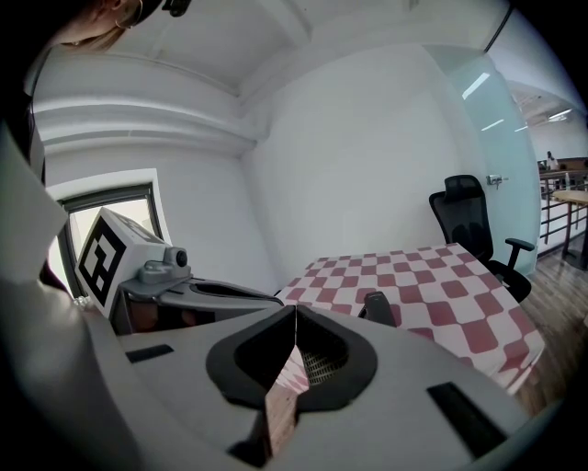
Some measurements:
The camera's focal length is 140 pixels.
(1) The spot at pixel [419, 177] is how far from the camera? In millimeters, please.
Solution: ~841 millimeters
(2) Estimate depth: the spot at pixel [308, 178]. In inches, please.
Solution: ~50.4 inches
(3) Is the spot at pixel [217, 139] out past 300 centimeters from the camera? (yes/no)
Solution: no
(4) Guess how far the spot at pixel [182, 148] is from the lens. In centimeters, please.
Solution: ~96.9 centimeters
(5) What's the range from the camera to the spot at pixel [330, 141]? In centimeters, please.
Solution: ~108.3 centimeters
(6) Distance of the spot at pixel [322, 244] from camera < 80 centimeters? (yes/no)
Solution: no
